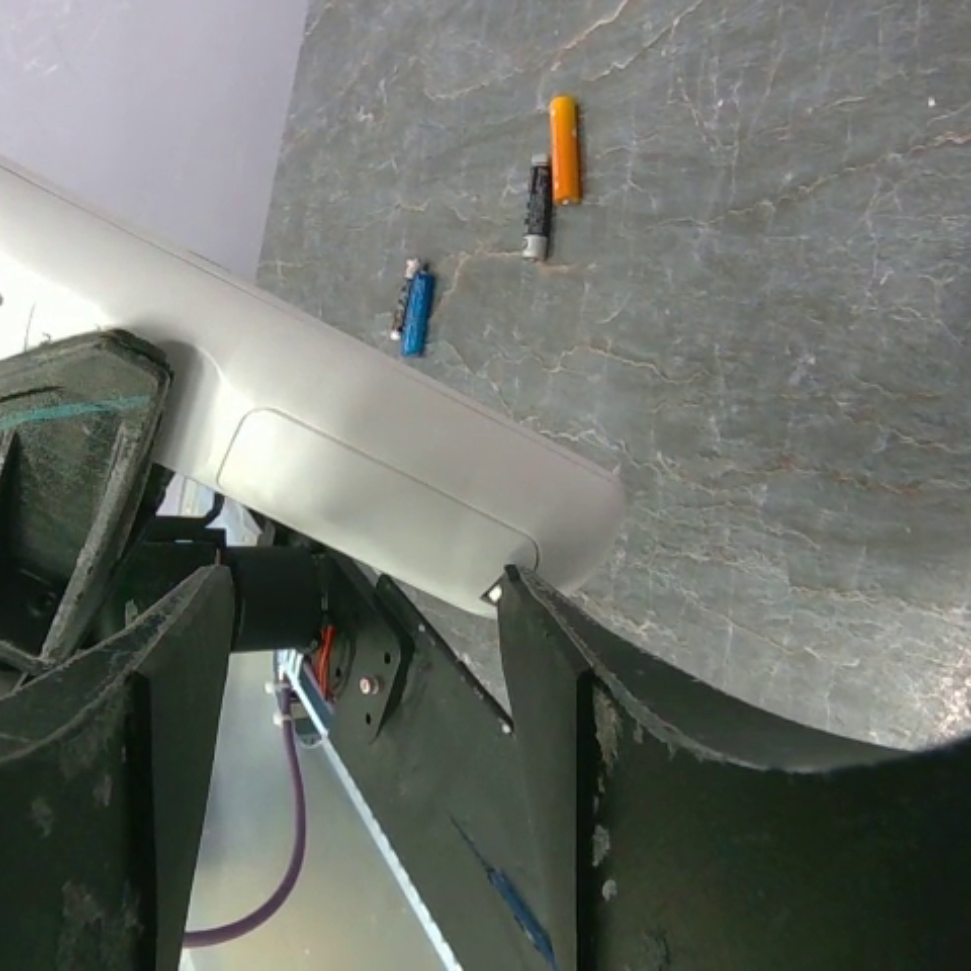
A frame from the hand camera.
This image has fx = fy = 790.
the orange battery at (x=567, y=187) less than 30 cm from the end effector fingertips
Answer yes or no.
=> yes
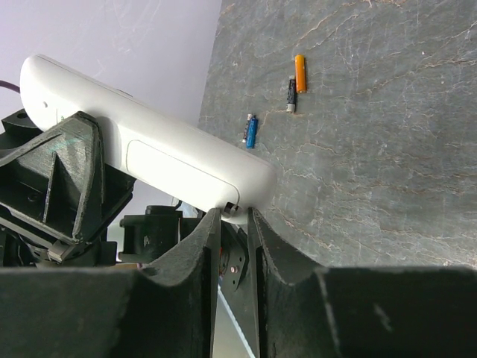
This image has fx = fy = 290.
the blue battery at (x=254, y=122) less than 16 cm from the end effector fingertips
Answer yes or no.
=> no
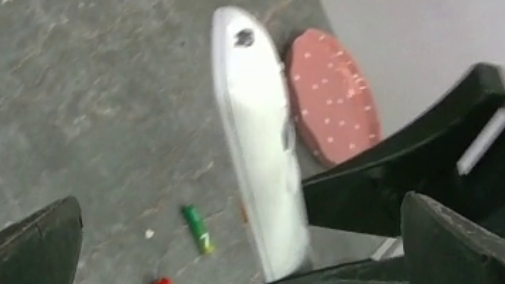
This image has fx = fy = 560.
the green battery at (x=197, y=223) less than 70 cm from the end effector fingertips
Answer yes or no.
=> yes
